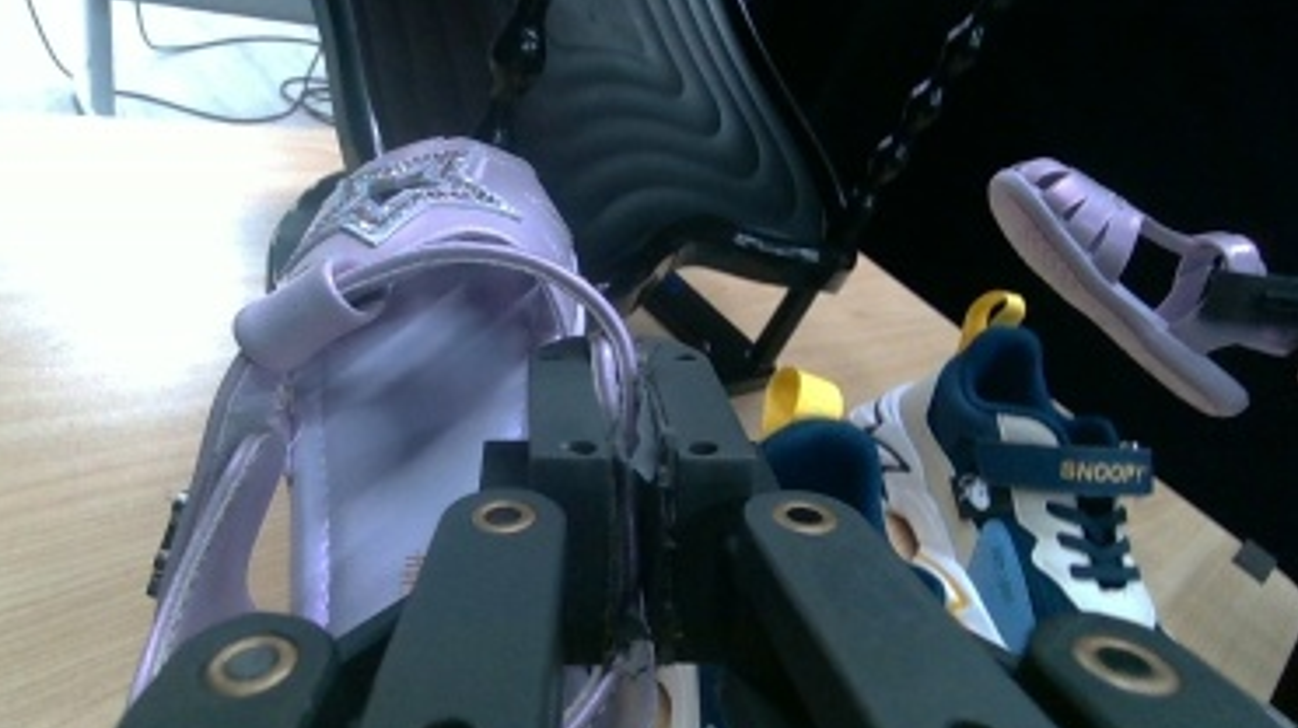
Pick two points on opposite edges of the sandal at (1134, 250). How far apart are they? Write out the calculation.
Actual span ~ 14.1 cm
Endpoints: (1031, 161), (1243, 344)
Apparent span = sqrt((1243 - 1031)**2 + (344 - 161)**2) = 280 px
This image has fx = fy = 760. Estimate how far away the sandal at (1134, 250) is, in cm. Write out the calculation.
Depth = focal length * actual span / apparent span = 760 * 14.1 / 280 = 38.3 cm
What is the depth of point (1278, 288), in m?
0.368
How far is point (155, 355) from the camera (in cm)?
32.2
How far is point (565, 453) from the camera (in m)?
0.086
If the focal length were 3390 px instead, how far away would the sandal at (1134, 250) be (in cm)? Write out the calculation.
Depth = focal length * actual span / apparent span = 3390 * 14.1 / 280 = 170.7 cm
